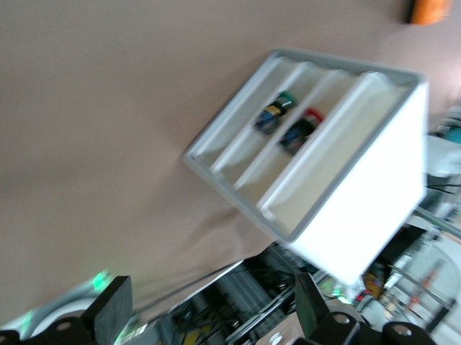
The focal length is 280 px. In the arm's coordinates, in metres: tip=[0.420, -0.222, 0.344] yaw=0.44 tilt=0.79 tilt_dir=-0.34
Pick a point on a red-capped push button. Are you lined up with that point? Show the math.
Red-capped push button: at (300, 129)
Going straight down, the gripper lands at: (83, 107)
Offset right in the picture ≈ 0.263 m
Offset up in the picture ≈ -0.044 m
Picture right, in the arm's axes = (cos(yaw), sin(yaw)) = (cos(0.44), sin(0.44)) = (0.905, 0.426)
Picture up, in the arm's axes = (-sin(yaw), cos(yaw)) = (-0.426, 0.905)
Move = offset right * picture right + offset up * picture up = 0.263 * (0.905, 0.426) + (-0.044) * (-0.426, 0.905) = (0.257, 0.072) m
New position = tip + move = (0.420, -0.222) + (0.257, 0.072) = (0.677, -0.150) m
Distance to move = sqrt(0.257^2 + 0.072^2) = 0.267 m
Lined up (within 0.02 m)? 0.267 >= 0.02, so no
